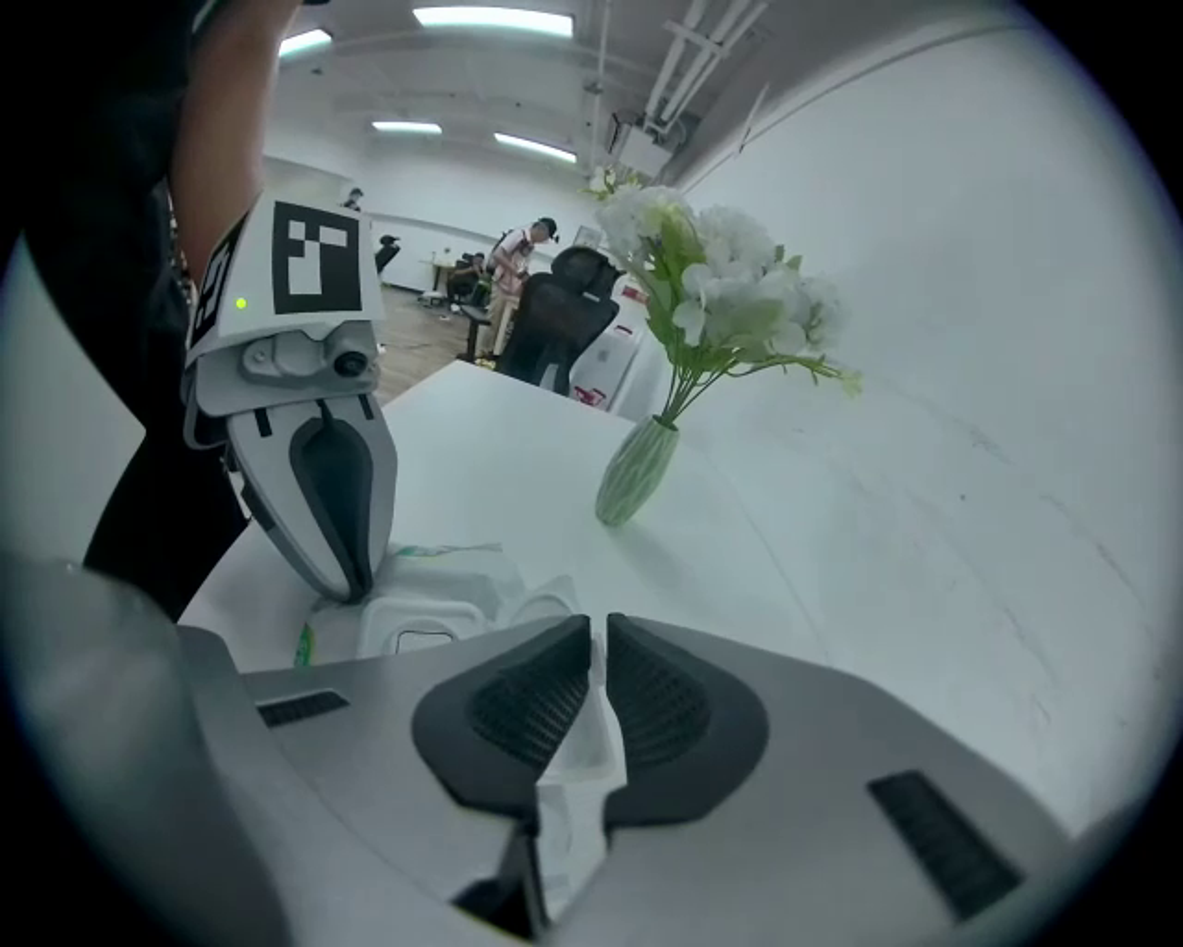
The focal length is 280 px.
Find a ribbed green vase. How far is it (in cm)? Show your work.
Position in the image: (638, 465)
Edges: (612, 457), (657, 487)
Size in the image = √((657 − 612)² + (487 − 457)²) = 54 px
True size ≈ 5.6 cm
Distance from the camera = focal length × true size / size in the image = 280 × 5.6 / 54 = 29.0 cm
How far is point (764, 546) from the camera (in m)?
0.433
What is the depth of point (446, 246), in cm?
394.8
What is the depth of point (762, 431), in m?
0.533
